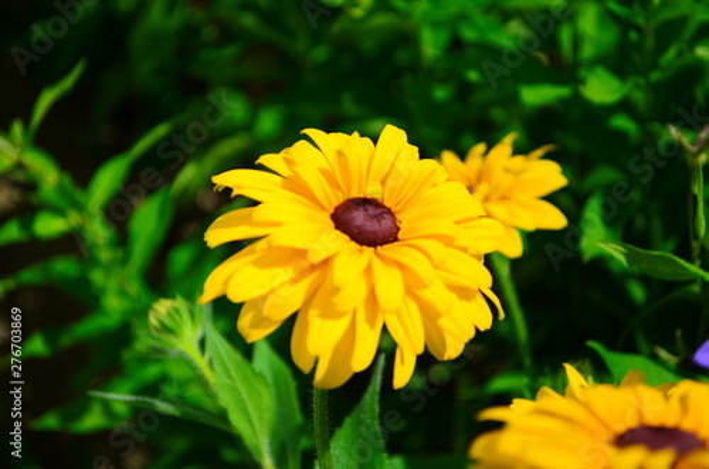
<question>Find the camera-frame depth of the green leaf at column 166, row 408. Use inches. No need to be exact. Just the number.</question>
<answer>19</answer>
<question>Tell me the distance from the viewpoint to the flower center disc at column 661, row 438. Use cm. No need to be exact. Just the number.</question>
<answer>35</answer>
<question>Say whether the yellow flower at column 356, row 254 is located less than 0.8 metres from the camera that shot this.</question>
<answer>Yep</answer>
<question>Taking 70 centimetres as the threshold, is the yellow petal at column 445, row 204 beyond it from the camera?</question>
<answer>Nope</answer>
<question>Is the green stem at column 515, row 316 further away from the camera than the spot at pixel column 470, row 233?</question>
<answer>Yep</answer>
